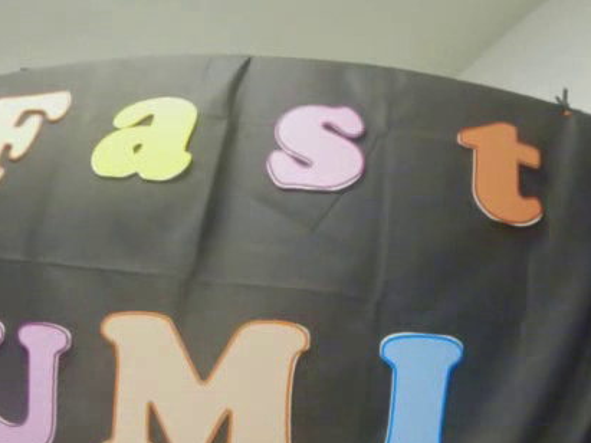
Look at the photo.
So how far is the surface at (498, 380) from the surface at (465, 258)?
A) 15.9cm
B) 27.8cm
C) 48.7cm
B
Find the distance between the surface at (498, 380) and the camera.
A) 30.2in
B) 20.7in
A
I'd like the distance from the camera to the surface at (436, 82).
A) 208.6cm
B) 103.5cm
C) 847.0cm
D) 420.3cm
B
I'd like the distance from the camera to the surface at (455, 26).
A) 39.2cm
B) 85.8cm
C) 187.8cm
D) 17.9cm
C
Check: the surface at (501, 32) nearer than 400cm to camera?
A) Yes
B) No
A
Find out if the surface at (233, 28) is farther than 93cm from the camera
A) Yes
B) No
A
